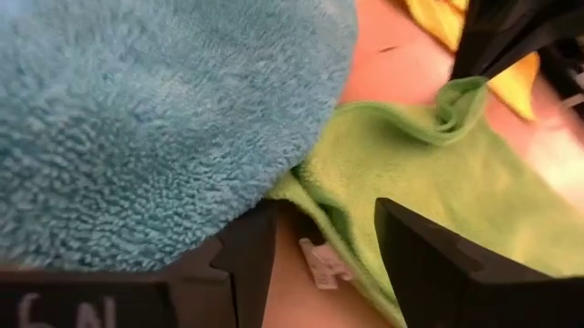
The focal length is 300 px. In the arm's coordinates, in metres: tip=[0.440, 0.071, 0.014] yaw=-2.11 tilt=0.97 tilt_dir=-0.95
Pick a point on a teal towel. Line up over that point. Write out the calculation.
Teal towel: at (169, 95)
Where the gripper would land: (297, 226)
Offset right in the picture ≈ -0.060 m
Offset up in the picture ≈ 0.021 m
Picture right, in the arm's axes = (cos(yaw), sin(yaw)) = (cos(-2.11), sin(-2.11)) = (-0.513, -0.858)
Picture up, in the arm's axes = (-sin(yaw), cos(yaw)) = (0.858, -0.513)
Move = offset right × picture right + offset up × picture up = -0.060 × (-0.513, -0.858) + 0.021 × (0.858, -0.513) = (0.049, 0.041) m
Goal = tip + move = (0.440, 0.071) + (0.049, 0.041) = (0.489, 0.112) m
Length of the move = √(0.049² + 0.041²) = 0.064 m
Lined up already (within 0.02 m)? 0.064 ≥ 0.02, so no
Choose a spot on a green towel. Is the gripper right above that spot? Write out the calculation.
Green towel: at (421, 155)
Where the gripper would land: (297, 226)
Offset right in the picture ≈ 0.081 m
Offset up in the picture ≈ 0.054 m
Picture right, in the arm's axes = (cos(yaw), sin(yaw)) = (cos(-2.11), sin(-2.11)) = (-0.513, -0.858)
Picture up, in the arm's axes = (-sin(yaw), cos(yaw)) = (0.858, -0.513)
Move = offset right × picture right + offset up × picture up = 0.081 × (-0.513, -0.858) + 0.054 × (0.858, -0.513) = (0.005, -0.097) m
Goal = tip + move = (0.440, 0.071) + (0.005, -0.097) = (0.445, -0.026) m
Length of the move = √(0.005² + (-0.097)²) = 0.097 m
Lined up (within 0.02 m)? 0.097 ≥ 0.02, so no
